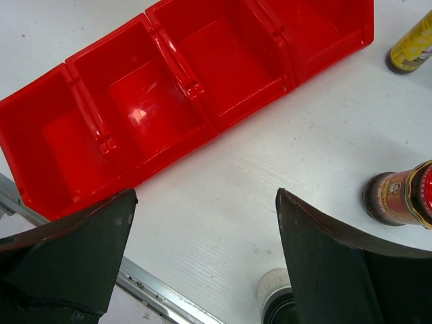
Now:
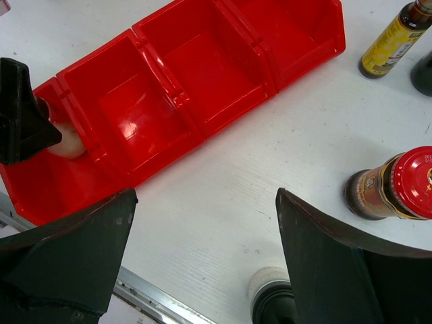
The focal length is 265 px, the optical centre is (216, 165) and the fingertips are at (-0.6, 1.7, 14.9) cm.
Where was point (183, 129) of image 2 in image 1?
[196, 122]
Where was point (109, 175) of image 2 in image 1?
[118, 168]
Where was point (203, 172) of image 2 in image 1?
[215, 167]
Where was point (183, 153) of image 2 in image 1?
[195, 147]
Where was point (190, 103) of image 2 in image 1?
[205, 95]
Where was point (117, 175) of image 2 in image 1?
[126, 168]
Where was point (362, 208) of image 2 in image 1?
[382, 213]
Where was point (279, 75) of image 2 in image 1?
[300, 67]
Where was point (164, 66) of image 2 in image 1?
[178, 54]
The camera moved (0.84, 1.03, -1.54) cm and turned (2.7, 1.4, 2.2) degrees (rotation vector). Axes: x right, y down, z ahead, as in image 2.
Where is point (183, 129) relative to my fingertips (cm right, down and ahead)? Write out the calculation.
Same point in image 1: (196, 122)
Lens distortion: small
Corrected for the turn = (196, 122) rotated by (-2.7, -1.4, -2.2) degrees = (188, 136)
Parallax in y = 136 - 129 = 7 px, too small to triangulate
Depth ≈ 35.5 cm
Right of the camera = (x - centre x) × depth / focal length = (183 - 216) × 35.5 / 265 = -4.4 cm
Down from the camera = (y - centre y) × depth / focal length = (129 - 165) × 35.5 / 265 = -4.8 cm
Offset = (right, down, depth) - fingertips = (-4.4, -4.8, 35.5) - (-0.6, 1.7, 14.9) = (-3.8, -6.5, 20.6) cm
Would closing now pinch that exact spot? no
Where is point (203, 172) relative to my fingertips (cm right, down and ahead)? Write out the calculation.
Same point in image 1: (215, 167)
Lens distortion: small
Corrected for the turn = (215, 167) rotated by (-2.7, -1.4, -2.2) degrees = (209, 180)
Parallax in y = 180 - 172 = 8 px, too small to triangulate
Depth ≈ 38.7 cm
Right of the camera = (x - centre x) × depth / focal length = (203 - 216) × 38.7 / 265 = -1.9 cm
Down from the camera = (y - centre y) × depth / focal length = (172 - 165) × 38.7 / 265 = 1.0 cm
Offset = (right, down, depth) - fingertips = (-1.9, 1.0, 38.7) - (-0.6, 1.7, 14.9) = (-1.3, -0.7, 23.8) cm
Would closing now pinch that exact spot? no
